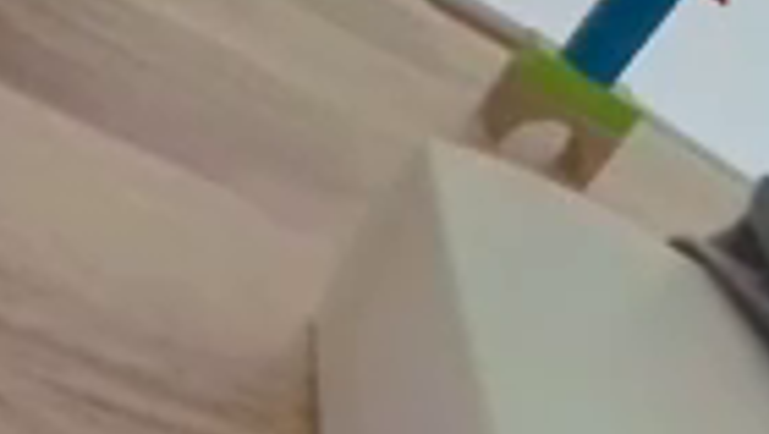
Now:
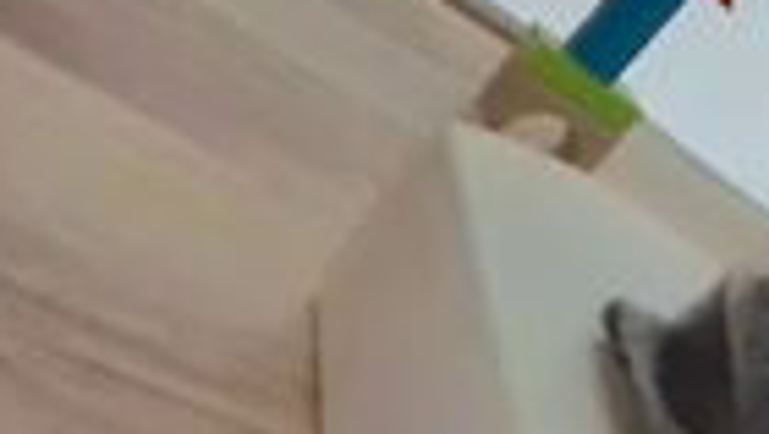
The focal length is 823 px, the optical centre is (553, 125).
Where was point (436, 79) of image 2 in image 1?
[435, 92]
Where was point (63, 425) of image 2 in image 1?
out of view
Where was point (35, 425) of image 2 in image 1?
out of view
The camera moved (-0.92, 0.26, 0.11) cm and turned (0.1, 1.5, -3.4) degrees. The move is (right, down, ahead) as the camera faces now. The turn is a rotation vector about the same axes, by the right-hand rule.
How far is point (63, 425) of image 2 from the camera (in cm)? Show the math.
In image 1: out of view, so can't triangulate
Depth ≈ 12.0 cm
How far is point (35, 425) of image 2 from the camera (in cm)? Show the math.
In image 1: out of view, so can't triangulate
Depth ≈ 11.6 cm
